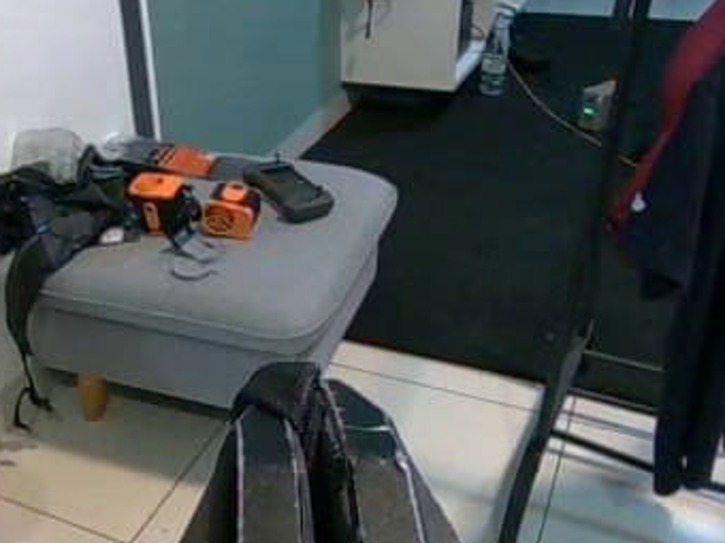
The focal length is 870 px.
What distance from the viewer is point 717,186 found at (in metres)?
0.949

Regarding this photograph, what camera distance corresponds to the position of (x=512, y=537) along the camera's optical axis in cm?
119.9

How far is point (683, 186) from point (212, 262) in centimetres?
61.2

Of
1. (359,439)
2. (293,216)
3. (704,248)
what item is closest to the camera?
(359,439)

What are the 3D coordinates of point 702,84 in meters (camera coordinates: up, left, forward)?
(0.183, -0.329, 0.903)

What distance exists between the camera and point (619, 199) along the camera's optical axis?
0.990 metres

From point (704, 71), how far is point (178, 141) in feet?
3.554

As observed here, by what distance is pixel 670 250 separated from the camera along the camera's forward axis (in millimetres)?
930

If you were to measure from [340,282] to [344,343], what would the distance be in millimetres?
397

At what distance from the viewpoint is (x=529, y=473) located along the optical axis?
3.962 feet

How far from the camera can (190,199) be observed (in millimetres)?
1264

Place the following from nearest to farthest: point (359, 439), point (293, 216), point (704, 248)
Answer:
1. point (359, 439)
2. point (704, 248)
3. point (293, 216)

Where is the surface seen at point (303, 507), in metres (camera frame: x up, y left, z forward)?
(-0.022, 0.005, 0.079)

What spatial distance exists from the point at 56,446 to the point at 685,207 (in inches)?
38.37

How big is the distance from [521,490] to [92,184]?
0.757 meters

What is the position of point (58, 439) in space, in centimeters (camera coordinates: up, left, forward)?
(-27.3, 49.3, 135.2)

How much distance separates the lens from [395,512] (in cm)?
7.9

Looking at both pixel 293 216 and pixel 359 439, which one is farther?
pixel 293 216

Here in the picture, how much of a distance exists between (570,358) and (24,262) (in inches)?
30.93

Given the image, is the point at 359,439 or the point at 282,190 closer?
the point at 359,439

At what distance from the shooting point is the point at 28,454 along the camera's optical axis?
131.9 cm

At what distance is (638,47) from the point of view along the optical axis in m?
0.970
